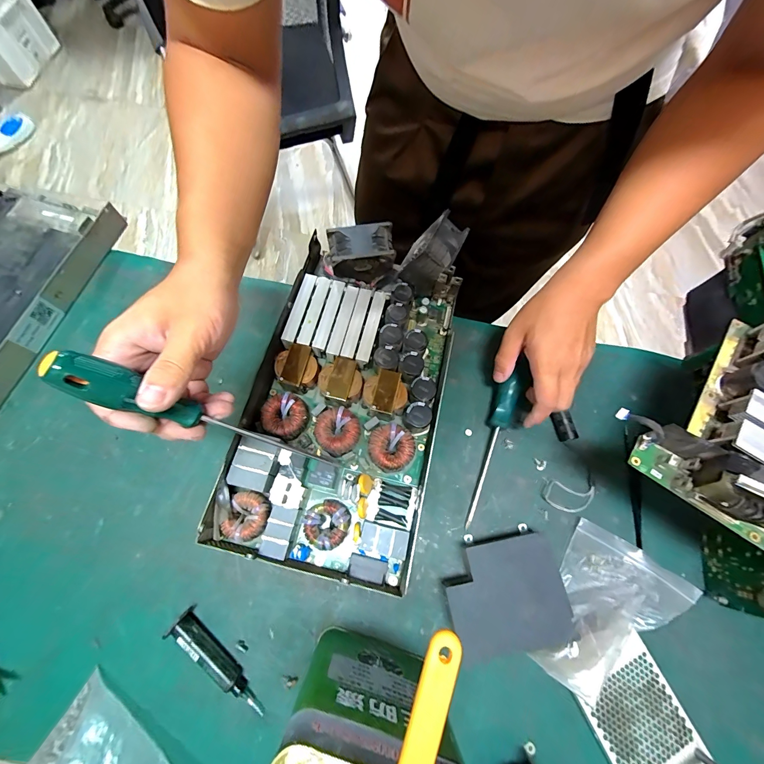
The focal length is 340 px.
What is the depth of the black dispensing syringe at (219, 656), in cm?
31.4
